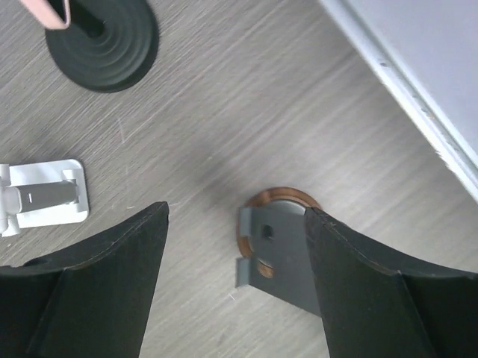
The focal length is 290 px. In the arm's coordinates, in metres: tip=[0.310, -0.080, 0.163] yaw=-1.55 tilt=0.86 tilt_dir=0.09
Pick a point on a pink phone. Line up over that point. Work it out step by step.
Pink phone: at (52, 13)
Where the gripper would land: (248, 193)
Error right in the picture: about -0.112 m
Error up in the picture: about 0.115 m
Picture right, in the arm's axes = (cos(yaw), sin(yaw)) = (cos(-1.55), sin(-1.55)) = (0.021, -1.000)
Picture up, in the arm's axes = (-sin(yaw), cos(yaw)) = (1.000, 0.021)
Move = error right * picture right + error up * picture up = -0.112 * (0.021, -1.000) + 0.115 * (1.000, 0.021) = (0.113, 0.114) m
New position = tip + move = (0.310, -0.080) + (0.113, 0.114) = (0.423, 0.034) m
Length of the move = sqrt(0.113^2 + 0.114^2) = 0.161 m
Lined up already (within 0.02 m)? 0.161 >= 0.02, so no
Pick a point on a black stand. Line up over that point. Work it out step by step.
Black stand: at (105, 52)
Where the gripper would land: (248, 193)
Error right in the picture: about -0.139 m
Error up in the picture: about 0.138 m
Picture right, in the arm's axes = (cos(yaw), sin(yaw)) = (cos(-1.55), sin(-1.55)) = (0.021, -1.000)
Picture up, in the arm's axes = (-sin(yaw), cos(yaw)) = (1.000, 0.021)
Move = error right * picture right + error up * picture up = -0.139 * (0.021, -1.000) + 0.138 * (1.000, 0.021) = (0.135, 0.142) m
New position = tip + move = (0.310, -0.080) + (0.135, 0.142) = (0.445, 0.062) m
Length of the move = sqrt(0.135^2 + 0.142^2) = 0.196 m
Lined up already (within 0.02 m)? 0.196 >= 0.02, so no
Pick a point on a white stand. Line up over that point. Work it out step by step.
White stand: at (42, 194)
Where the gripper would land: (248, 193)
Error right in the picture: about -0.170 m
Error up in the picture: about 0.002 m
Picture right, in the arm's axes = (cos(yaw), sin(yaw)) = (cos(-1.55), sin(-1.55)) = (0.021, -1.000)
Picture up, in the arm's axes = (-sin(yaw), cos(yaw)) = (1.000, 0.021)
Move = error right * picture right + error up * picture up = -0.170 * (0.021, -1.000) + 0.002 * (1.000, 0.021) = (-0.002, 0.170) m
New position = tip + move = (0.310, -0.080) + (-0.002, 0.170) = (0.308, 0.090) m
Length of the move = sqrt((-0.002)^2 + 0.170^2) = 0.170 m
Lined up already (within 0.02 m)? 0.170 >= 0.02, so no
